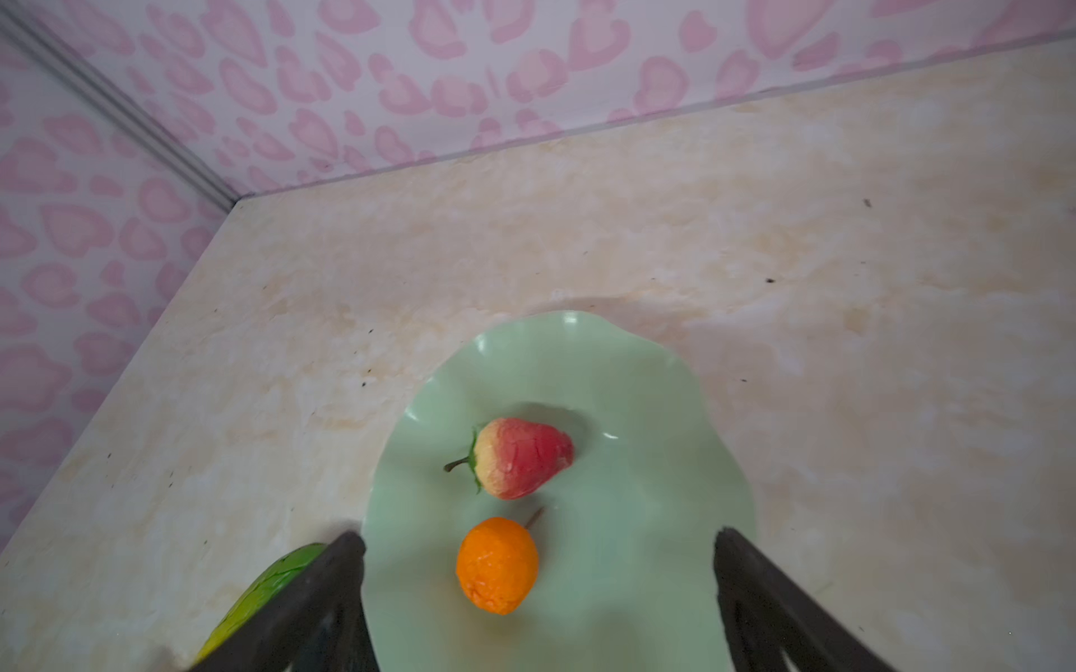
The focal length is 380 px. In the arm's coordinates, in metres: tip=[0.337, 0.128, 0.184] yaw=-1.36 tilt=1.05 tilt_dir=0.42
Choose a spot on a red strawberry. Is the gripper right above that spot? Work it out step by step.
Red strawberry: pixel (521, 451)
Where the gripper would land: (625, 568)
Error right in the image ≈ -0.052 m
Error up in the image ≈ 0.061 m
Image right, in the arm's axes = (cos(yaw), sin(yaw)) = (cos(-1.36), sin(-1.36)) = (0.209, -0.978)
Image up, in the arm's axes = (-sin(yaw), cos(yaw)) = (0.978, 0.209)
Move = error right * image right + error up * image up = -0.052 * (0.209, -0.978) + 0.061 * (0.978, 0.209) = (0.049, 0.064) m
New position = tip + move = (0.337, 0.128) + (0.049, 0.064) = (0.386, 0.192) m
Length of the move = sqrt(0.049^2 + 0.064^2) = 0.081 m
Lined up (within 0.02 m)? 0.081 >= 0.02, so no
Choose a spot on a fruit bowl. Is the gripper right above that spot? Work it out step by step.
Fruit bowl: pixel (618, 607)
Where the gripper would land: (625, 568)
Error right in the image ≈ -0.006 m
Error up in the image ≈ -0.019 m
Image right, in the arm's axes = (cos(yaw), sin(yaw)) = (cos(-1.36), sin(-1.36)) = (0.209, -0.978)
Image up, in the arm's axes = (-sin(yaw), cos(yaw)) = (0.978, 0.209)
Move = error right * image right + error up * image up = -0.006 * (0.209, -0.978) + (-0.019) * (0.978, 0.209) = (-0.020, 0.002) m
New position = tip + move = (0.337, 0.128) + (-0.020, 0.002) = (0.317, 0.130) m
Length of the move = sqrt((-0.020)^2 + 0.002^2) = 0.02010 m
Lined up (within 0.02 m)? 0.02010 >= 0.02, so no
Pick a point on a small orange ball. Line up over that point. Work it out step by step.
Small orange ball: pixel (499, 551)
Where the gripper would land: (625, 568)
Error right in the image ≈ -0.067 m
Error up in the image ≈ 0.008 m
Image right, in the arm's axes = (cos(yaw), sin(yaw)) = (cos(-1.36), sin(-1.36)) = (0.209, -0.978)
Image up, in the arm's axes = (-sin(yaw), cos(yaw)) = (0.978, 0.209)
Move = error right * image right + error up * image up = -0.067 * (0.209, -0.978) + 0.008 * (0.978, 0.209) = (-0.006, 0.067) m
New position = tip + move = (0.337, 0.128) + (-0.006, 0.067) = (0.331, 0.195) m
Length of the move = sqrt((-0.006)^2 + 0.067^2) = 0.067 m
Lined up before the move (within 0.02 m)? 0.067 >= 0.02, so no
